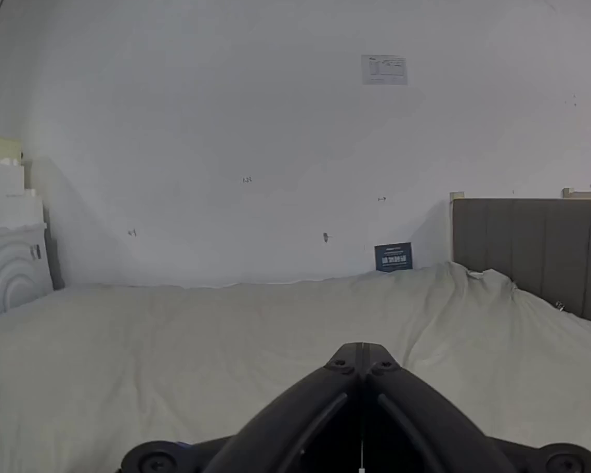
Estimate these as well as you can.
(1) what is distance of the point at (491, 291) to the camera
Solution: 0.706 meters
(2) How far does the camera sit from the point at (299, 35)?
Solution: 1.225 meters
(3) Which is nearer to the camera, would you say: the point at (206, 365) or the point at (261, 207)?
Solution: the point at (206, 365)
(4) How far from the camera would you say the point at (472, 160) is?
Solution: 1.240 meters
(5) So how far away from us is the point at (492, 63) in this picture?
Solution: 1.159 meters
(6) What's the straight distance from the point at (472, 160) over to the point at (491, 291)?
Solution: 0.823 meters
(7) I'd like the distance from the camera to the point at (451, 3).
Solution: 1.127 meters
